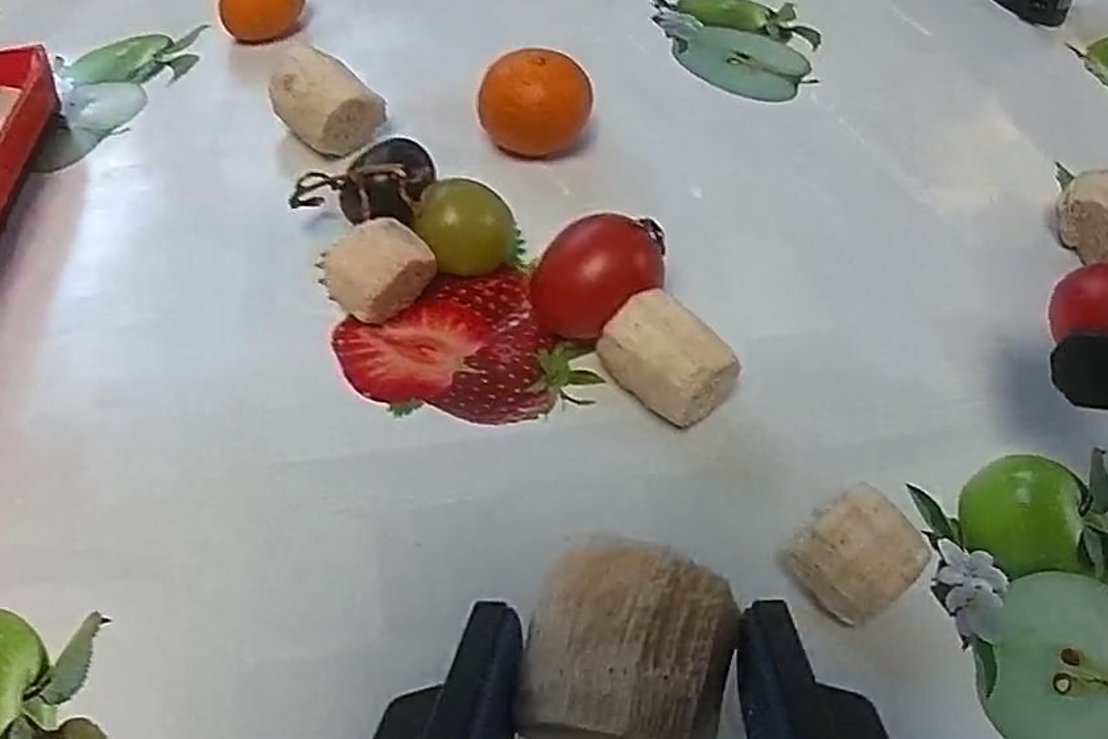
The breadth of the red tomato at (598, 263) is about 24 mm.
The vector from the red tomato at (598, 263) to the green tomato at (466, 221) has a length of 39 mm.
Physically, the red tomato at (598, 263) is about 37 mm in length.
